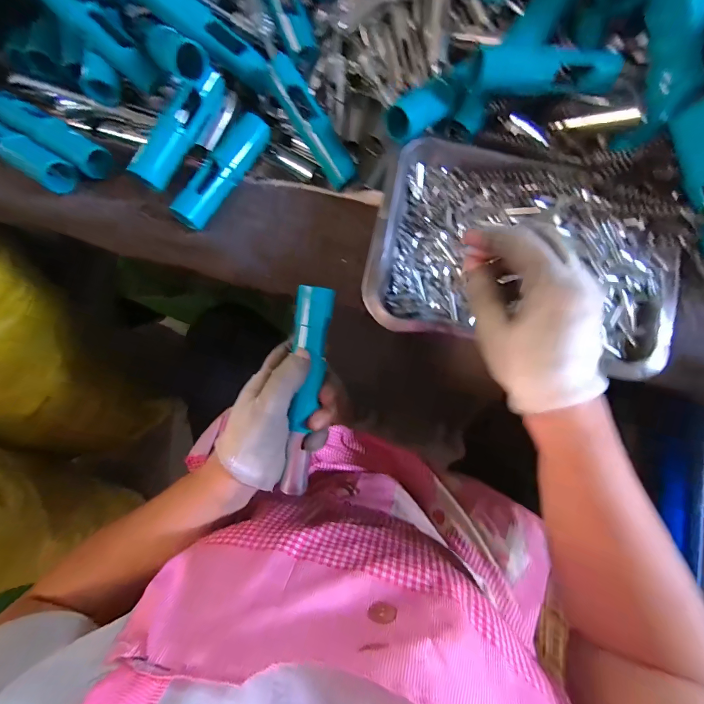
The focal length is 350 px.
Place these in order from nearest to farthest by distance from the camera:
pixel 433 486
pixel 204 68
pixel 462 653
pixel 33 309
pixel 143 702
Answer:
1. pixel 143 702
2. pixel 462 653
3. pixel 204 68
4. pixel 433 486
5. pixel 33 309

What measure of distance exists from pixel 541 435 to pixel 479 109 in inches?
10.94

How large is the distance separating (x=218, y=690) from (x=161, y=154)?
1.274 ft

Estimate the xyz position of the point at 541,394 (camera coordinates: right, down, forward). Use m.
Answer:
(0.115, 0.026, 0.214)

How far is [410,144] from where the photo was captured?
0.305 meters

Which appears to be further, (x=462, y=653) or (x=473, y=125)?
(x=473, y=125)

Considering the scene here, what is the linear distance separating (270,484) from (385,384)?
608 millimetres

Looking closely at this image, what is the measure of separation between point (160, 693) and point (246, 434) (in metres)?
0.138

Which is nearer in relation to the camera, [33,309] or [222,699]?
[222,699]

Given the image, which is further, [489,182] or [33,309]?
[33,309]

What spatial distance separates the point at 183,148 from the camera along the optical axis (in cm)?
32.9

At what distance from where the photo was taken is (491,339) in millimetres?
229

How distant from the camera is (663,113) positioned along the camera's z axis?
295 mm

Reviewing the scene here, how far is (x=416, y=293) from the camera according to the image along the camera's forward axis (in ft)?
1.020

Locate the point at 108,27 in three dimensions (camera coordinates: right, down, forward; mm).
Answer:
(-212, -283, 307)

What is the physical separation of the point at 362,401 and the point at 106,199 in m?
0.659

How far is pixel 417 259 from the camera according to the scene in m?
0.317

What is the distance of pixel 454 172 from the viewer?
327 millimetres

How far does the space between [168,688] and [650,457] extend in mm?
674

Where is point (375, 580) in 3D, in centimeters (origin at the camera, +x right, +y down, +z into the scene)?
(1.6, 15.0, 23.2)

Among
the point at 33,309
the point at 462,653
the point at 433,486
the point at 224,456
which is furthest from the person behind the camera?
the point at 33,309

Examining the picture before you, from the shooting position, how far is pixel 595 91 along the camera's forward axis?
0.953 feet

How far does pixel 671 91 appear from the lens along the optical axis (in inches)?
11.39
